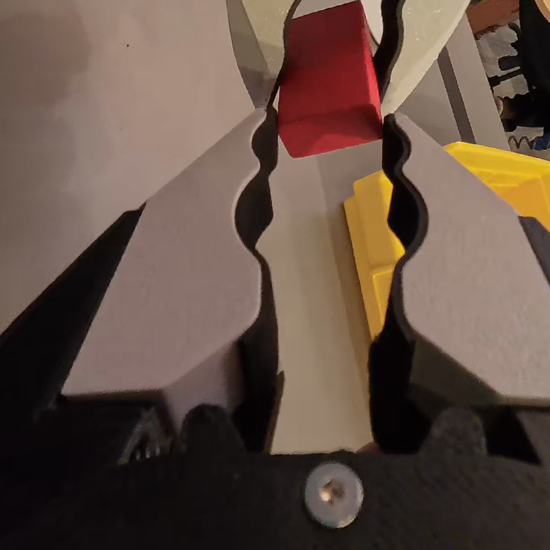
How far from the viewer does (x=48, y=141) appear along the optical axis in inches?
8.58

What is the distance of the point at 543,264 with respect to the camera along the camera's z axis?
0.260 feet

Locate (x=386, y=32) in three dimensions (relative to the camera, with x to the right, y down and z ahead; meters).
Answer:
(0.038, -0.083, 0.148)

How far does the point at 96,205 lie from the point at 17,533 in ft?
0.63

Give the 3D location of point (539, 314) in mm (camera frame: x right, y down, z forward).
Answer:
(41, 6, 73)

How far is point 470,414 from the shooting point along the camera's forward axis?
63 mm

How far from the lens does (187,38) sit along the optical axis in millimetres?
276

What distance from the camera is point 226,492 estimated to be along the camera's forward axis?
0.06 m

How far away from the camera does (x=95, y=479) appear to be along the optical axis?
0.06 metres

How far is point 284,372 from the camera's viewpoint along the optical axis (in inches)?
11.77

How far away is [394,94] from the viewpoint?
15.2cm

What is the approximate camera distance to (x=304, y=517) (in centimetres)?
5.5

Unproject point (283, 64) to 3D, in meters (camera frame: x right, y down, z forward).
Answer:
(0.003, -0.068, 0.143)
